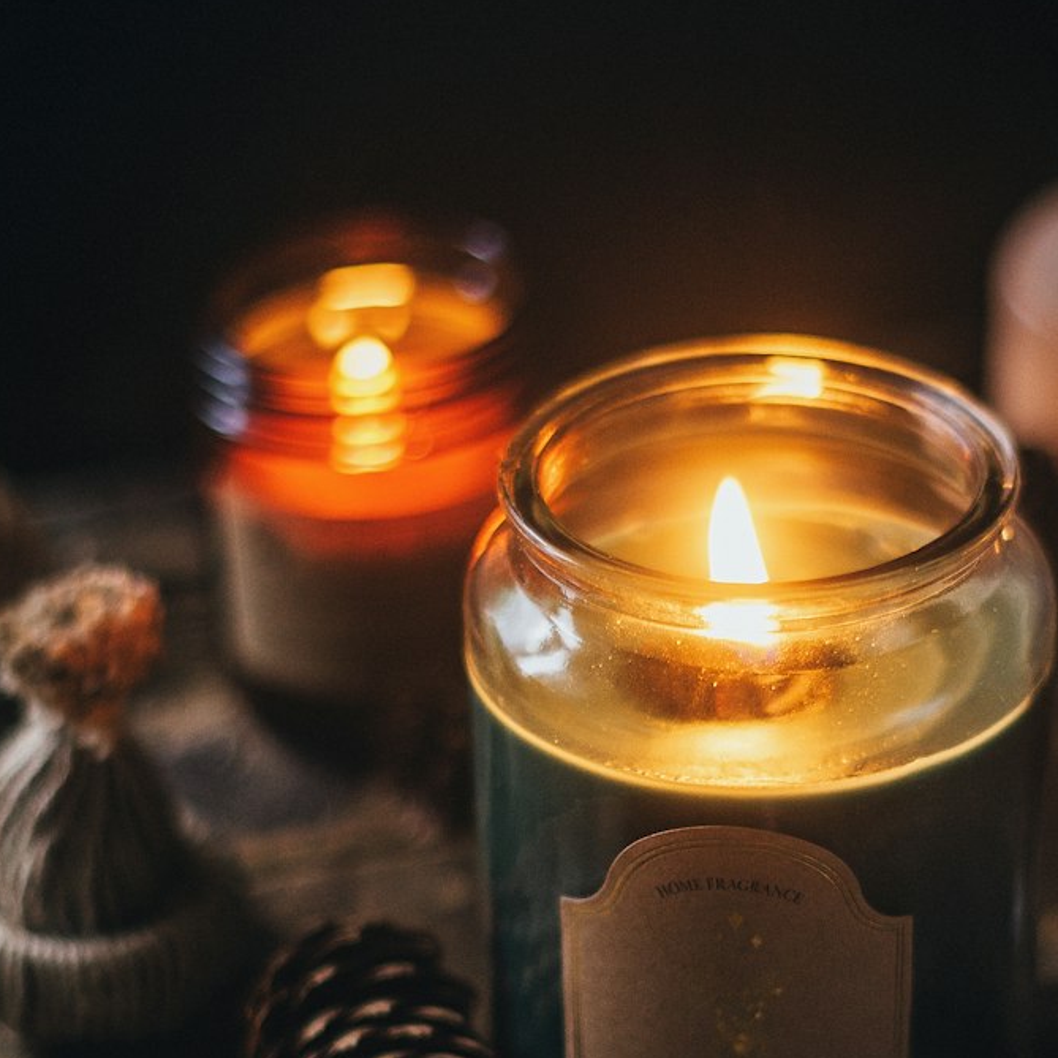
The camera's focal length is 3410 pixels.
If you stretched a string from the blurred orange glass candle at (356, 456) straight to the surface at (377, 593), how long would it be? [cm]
2.8
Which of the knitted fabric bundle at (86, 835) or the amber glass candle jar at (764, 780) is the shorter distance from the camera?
amber glass candle jar
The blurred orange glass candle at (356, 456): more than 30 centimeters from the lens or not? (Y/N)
Y
